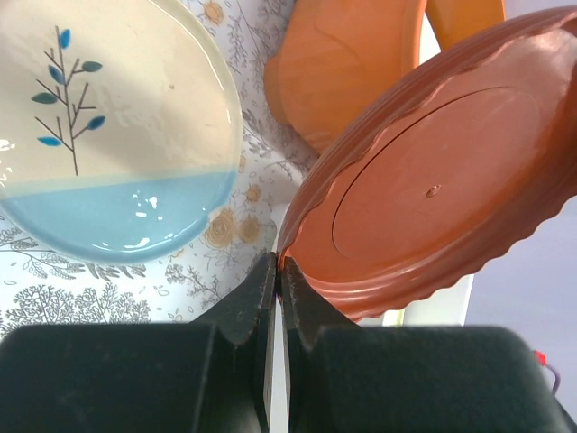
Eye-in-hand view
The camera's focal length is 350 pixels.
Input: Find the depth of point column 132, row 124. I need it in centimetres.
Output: Somewhere near 27cm.
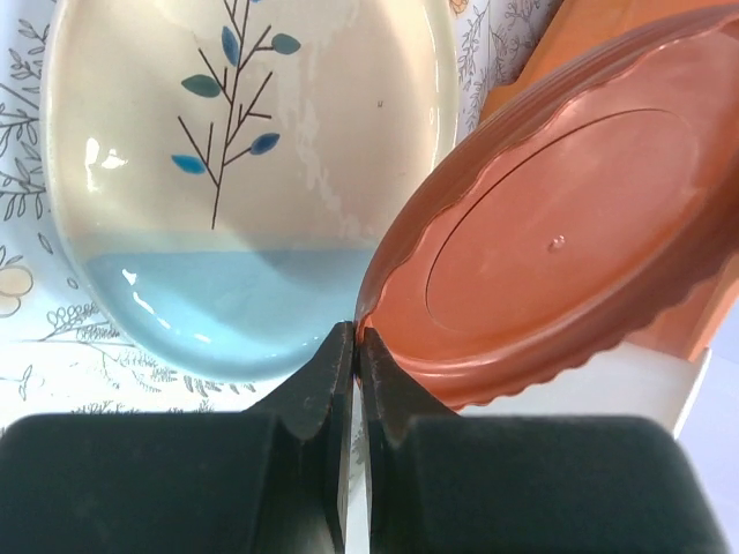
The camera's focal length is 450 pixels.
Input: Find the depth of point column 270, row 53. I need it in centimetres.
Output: Somewhere near 16cm.
